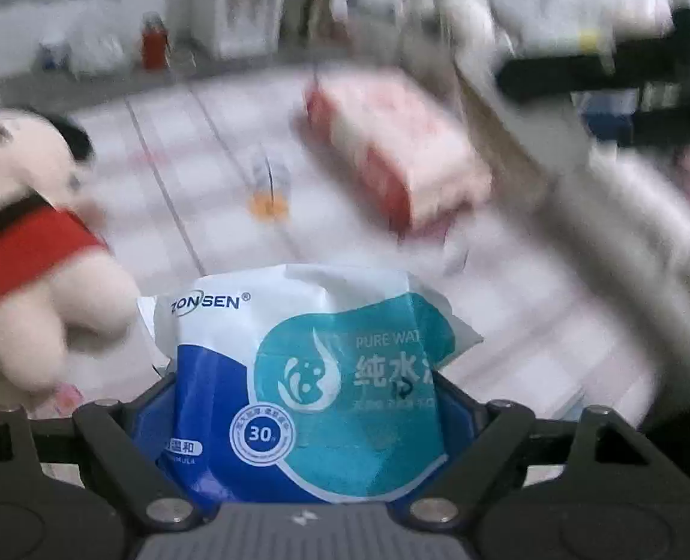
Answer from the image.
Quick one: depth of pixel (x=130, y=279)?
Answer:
~247 mm.
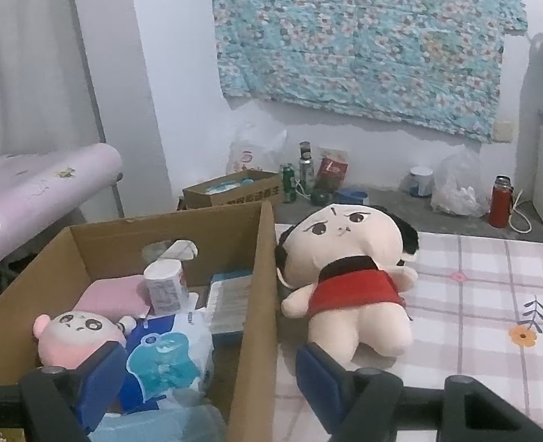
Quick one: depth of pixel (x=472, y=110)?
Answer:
~1535 mm.
